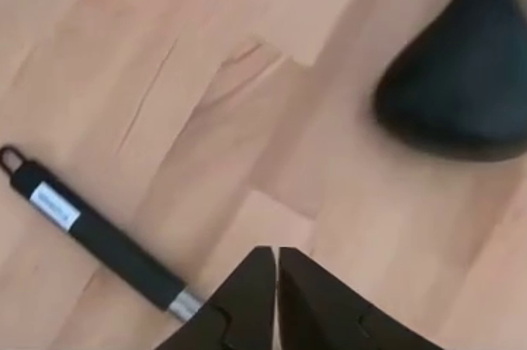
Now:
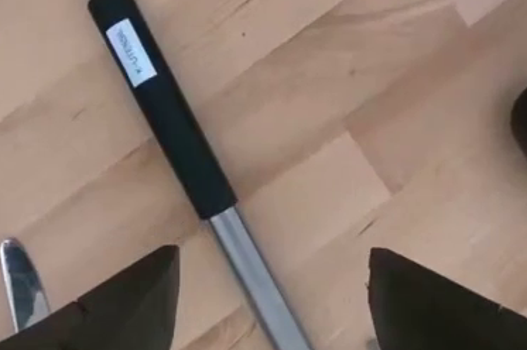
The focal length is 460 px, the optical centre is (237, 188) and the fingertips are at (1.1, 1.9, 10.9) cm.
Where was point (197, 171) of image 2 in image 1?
[142, 274]
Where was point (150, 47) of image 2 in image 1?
[68, 195]
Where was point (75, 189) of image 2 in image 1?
[56, 330]
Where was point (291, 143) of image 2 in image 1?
[214, 216]
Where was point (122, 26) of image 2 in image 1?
[40, 188]
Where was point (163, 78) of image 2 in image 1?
[86, 214]
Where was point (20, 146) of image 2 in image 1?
out of view
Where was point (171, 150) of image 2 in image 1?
[116, 266]
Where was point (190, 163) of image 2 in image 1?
[134, 270]
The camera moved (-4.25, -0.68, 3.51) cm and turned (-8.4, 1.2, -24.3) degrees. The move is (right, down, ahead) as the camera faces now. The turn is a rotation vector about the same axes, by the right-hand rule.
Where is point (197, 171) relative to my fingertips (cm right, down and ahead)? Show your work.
Same point in image 1: (142, 274)
Lens distortion: small
Without the rotation = (142, 274) rotated by (8.4, -1.2, 24.3) degrees = (120, 160)
Shift in x = 120 - 197 = -77 px
Pixels from centre = 120 - 237 = -117 px
Depth = (focal length * move right - pixels from centre * move ahead) / shift = (460 * (-4.25) - (-117) * 3.51) / (-77) = (-1955 - (-410.67)) / (-77) = -1544.33 / (-77) = 20.1 cm
Right of the camera = (x - centre x) * depth / focal length = (197 - 237) * 20.1 / 460 = -1.7 cm
Down from the camera = (y - centre y) * depth / focal length = (171 - 188) * 20.1 / 460 = -0.7 cm
From the fingertips = (right, down, depth) - fingertips = (-1.7, -0.7, 20.1) - (1.1, 1.9, 10.9) = (-2.8, -2.6, 9.2) cm
Between the fingers? no
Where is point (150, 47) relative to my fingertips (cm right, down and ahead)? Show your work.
Same point in image 1: (68, 195)
Lens distortion: small
Without the rotation = (68, 195) rotated by (8.4, -1.2, 24.3) degrees = (81, 54)
Shift in x = 81 - 150 = -69 px
Pixels from centre = 81 - 237 = -156 px
Depth = (focal length * move right - pixels from centre * move ahead) / shift = (460 * (-4.25) - (-156) * 3.51) / (-69) = (-1955 - (-547.56)) / (-69) = -1407.44 / (-69) = 20.4 cm
Right of the camera = (x - centre x) * depth / focal length = (150 - 237) * 20.4 / 460 = -3.9 cm
Down from the camera = (y - centre y) * depth / focal length = (47 - 188) * 20.4 / 460 = -6.3 cm
From the fingertips = (right, down, depth) - fingertips = (-3.9, -6.3, 20.4) - (1.1, 1.9, 10.9) = (-5.0, -8.2, 9.5) cm
Between the fingers? no
